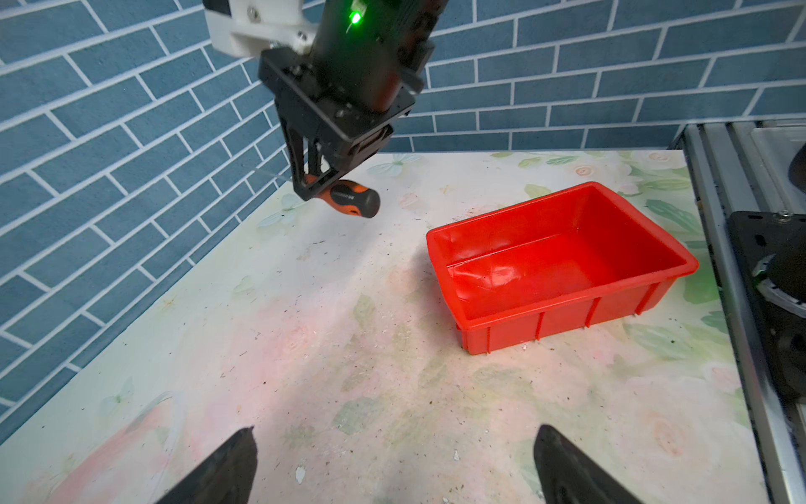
### Is the empty bin @ [545, 324] left or right of the gripper, and by how much?
(A) 13.6 cm to the left
(B) 13.6 cm to the right
B

### The empty bin @ [545, 324] — how far ahead of the fingertips along the approach axis?
(A) 14.0 cm
(B) 25.1 cm
A

